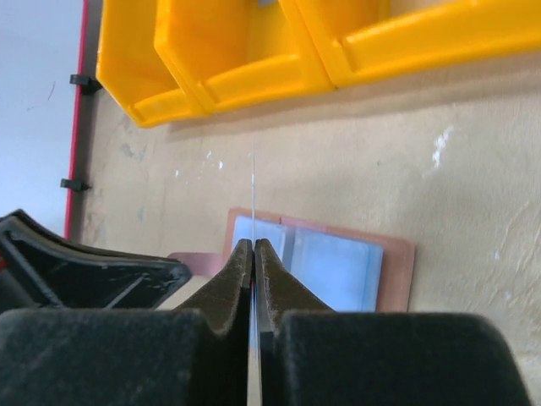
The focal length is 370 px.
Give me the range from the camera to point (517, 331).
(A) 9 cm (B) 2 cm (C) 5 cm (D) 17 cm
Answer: D
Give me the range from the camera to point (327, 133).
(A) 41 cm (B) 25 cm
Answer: B
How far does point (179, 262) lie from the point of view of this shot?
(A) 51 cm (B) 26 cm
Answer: B
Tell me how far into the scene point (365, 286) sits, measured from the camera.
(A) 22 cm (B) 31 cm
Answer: A
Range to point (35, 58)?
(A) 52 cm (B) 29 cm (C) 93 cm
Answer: A
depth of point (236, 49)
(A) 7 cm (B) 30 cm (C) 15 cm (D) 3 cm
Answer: B
